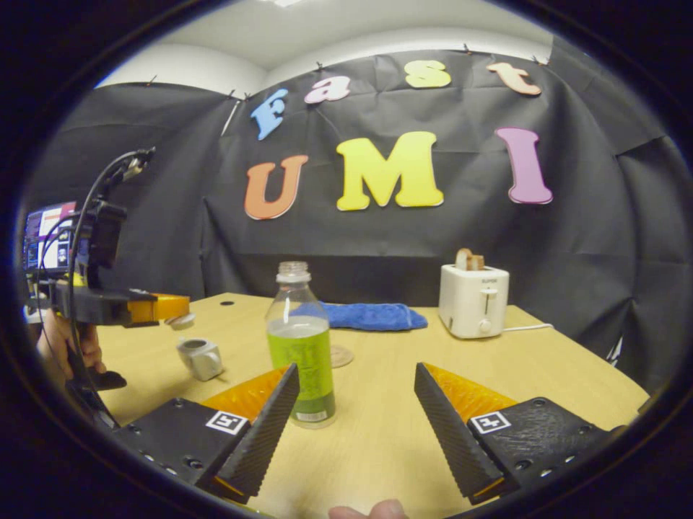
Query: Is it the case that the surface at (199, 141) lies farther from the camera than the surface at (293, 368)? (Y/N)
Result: Y
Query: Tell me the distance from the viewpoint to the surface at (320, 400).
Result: I'd say 19.0 centimeters.
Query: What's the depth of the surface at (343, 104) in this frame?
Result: Somewhere near 83.8 centimeters.
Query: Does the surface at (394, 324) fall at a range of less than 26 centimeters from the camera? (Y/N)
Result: N
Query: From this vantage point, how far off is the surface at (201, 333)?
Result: Depth: 49.0 centimeters.
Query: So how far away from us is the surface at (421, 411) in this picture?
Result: Approximately 21.9 centimeters.
